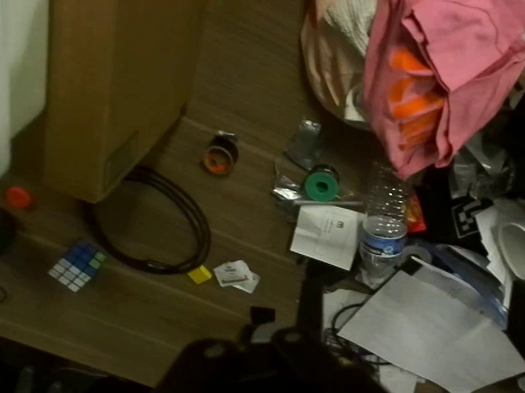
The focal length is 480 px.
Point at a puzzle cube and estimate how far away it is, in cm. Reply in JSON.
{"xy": [77, 267], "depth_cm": 81.8}
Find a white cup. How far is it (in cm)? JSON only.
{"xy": [524, 254], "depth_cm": 64.9}
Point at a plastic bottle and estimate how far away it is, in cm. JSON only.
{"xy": [385, 240], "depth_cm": 70.0}
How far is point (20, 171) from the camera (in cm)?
45.0
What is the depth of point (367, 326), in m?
0.873
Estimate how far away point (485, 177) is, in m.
0.644
